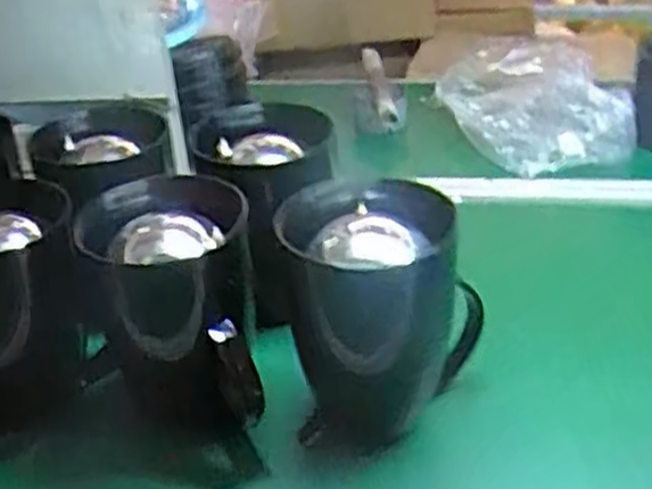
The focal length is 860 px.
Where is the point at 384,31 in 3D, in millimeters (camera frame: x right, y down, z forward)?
(120, -442, 1798)

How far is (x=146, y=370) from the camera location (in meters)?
0.73

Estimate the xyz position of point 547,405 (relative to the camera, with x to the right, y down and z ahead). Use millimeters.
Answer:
(187, 136, 737)

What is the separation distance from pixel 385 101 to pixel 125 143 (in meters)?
0.42

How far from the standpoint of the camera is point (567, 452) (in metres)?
0.72

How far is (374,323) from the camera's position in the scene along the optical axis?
0.66m

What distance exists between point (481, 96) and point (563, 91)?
19.1 cm

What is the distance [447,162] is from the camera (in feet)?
4.30

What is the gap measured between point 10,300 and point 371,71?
713 mm

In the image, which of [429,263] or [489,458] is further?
[489,458]

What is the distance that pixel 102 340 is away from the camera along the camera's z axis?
0.75 meters

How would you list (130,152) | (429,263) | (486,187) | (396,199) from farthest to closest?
(486,187) → (130,152) → (396,199) → (429,263)

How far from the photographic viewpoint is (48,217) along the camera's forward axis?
68.7 centimetres

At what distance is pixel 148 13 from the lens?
1.06m

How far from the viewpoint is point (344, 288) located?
0.64 meters

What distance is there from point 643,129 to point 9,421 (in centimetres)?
80.7

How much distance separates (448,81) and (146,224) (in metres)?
0.69

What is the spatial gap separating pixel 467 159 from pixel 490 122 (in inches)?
5.45

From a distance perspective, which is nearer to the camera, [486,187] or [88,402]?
[88,402]

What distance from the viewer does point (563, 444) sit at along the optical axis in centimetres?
72.5

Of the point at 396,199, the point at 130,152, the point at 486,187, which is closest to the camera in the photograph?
the point at 396,199

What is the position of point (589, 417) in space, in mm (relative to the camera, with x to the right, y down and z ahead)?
(225, 148, 747)

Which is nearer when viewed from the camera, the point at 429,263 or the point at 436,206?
the point at 429,263
